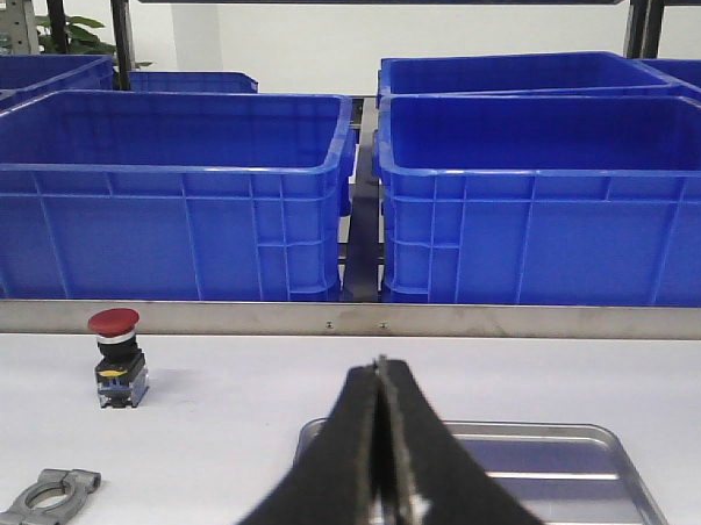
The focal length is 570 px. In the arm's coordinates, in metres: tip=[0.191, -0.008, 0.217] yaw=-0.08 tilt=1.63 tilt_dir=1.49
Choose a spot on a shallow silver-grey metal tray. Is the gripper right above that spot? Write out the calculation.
Shallow silver-grey metal tray: pixel (572, 473)
Where the gripper would land: below the picture
Gap right in the picture ~ 0.127 m
Gap up in the picture ~ 0.234 m
Picture right, in the arm's axes = (cos(yaw), sin(yaw)) = (cos(-0.08), sin(-0.08)) = (0.997, -0.080)
Picture up, in the arm's axes = (-sin(yaw), cos(yaw)) = (0.080, 0.997)
Move = gap right * picture right + gap up * picture up = 0.127 * (0.997, -0.080) + 0.234 * (0.080, 0.997) = (0.145, 0.223) m
Target = tip + move = (0.191, -0.008) + (0.145, 0.223) = (0.336, 0.215) m
Length of the move = sqrt(0.145**2 + 0.223**2) = 0.266 m
Lined up (within 0.02 m)? 0.266 >= 0.02, so no
